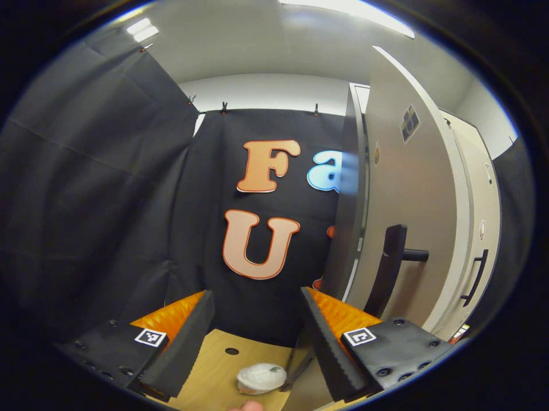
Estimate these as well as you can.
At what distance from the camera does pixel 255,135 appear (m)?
Approximately 0.902 m.
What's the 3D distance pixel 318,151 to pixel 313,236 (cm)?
Approximately 44.3 cm.
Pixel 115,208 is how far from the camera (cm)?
Approximately 45.4 cm.
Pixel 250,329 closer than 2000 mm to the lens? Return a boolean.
True
